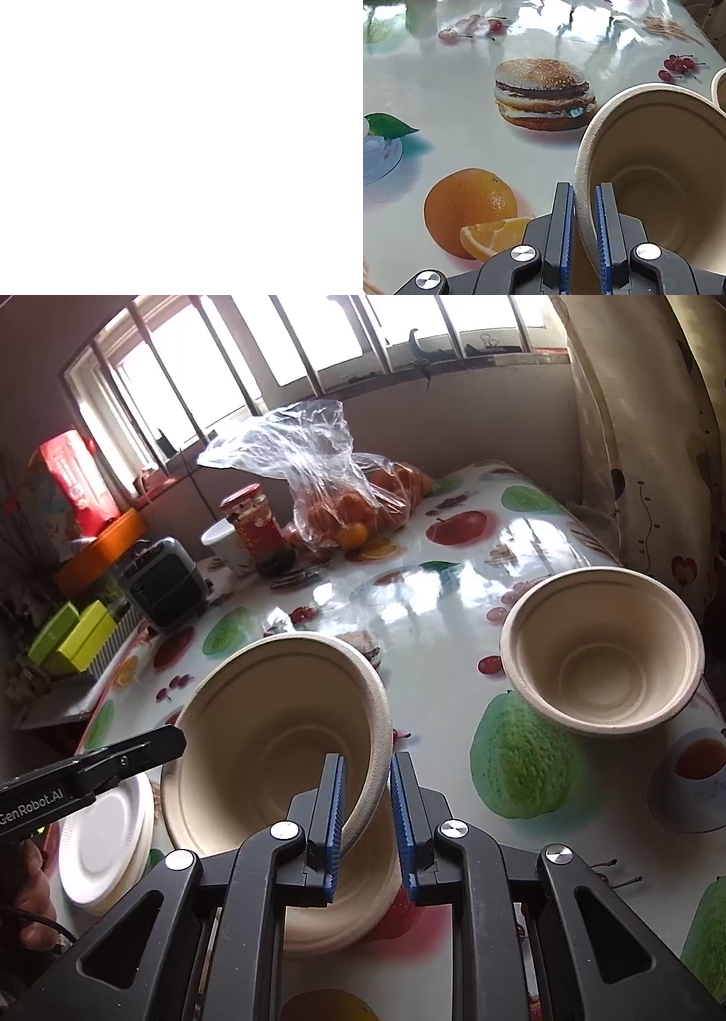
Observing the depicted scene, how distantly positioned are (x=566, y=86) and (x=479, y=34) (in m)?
0.10

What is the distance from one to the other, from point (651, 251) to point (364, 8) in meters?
0.34

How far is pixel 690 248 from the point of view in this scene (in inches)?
6.96

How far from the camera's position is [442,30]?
0.924 ft

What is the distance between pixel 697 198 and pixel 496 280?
0.16 metres

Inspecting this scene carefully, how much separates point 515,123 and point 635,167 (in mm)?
108

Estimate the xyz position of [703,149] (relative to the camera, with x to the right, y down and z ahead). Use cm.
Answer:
(10.1, 0.3, 17.9)

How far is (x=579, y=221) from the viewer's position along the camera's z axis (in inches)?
4.81

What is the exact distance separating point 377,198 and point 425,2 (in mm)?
219

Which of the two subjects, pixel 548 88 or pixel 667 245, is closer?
pixel 667 245

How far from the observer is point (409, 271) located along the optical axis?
0.17 m

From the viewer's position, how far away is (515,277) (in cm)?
7.7

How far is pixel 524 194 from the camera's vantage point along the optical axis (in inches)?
8.74

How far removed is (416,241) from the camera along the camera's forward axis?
0.606 ft

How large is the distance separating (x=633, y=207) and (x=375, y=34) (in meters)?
0.28

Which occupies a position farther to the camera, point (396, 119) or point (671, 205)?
point (396, 119)

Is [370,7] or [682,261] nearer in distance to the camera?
[682,261]

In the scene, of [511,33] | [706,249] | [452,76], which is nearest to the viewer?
[706,249]

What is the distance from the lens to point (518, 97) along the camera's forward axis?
0.867 ft

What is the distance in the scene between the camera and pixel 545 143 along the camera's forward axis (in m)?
0.25

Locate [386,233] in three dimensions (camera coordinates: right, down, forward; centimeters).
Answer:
(-10.5, 5.9, 18.1)

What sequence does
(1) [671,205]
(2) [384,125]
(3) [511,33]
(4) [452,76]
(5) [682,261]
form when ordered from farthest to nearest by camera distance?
1. (3) [511,33]
2. (4) [452,76]
3. (2) [384,125]
4. (1) [671,205]
5. (5) [682,261]

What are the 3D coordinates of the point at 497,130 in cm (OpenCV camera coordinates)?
(-3.7, -1.3, 24.2)
